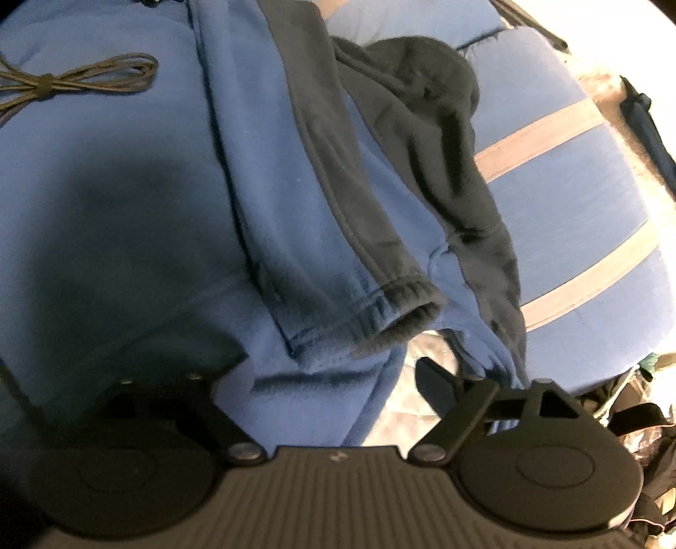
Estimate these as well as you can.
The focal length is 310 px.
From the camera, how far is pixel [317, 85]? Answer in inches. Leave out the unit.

11.7

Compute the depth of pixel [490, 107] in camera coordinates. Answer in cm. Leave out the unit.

37.3

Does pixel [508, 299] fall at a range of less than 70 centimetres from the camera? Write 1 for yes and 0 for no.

1

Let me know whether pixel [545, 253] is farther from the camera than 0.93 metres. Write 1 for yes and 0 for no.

0

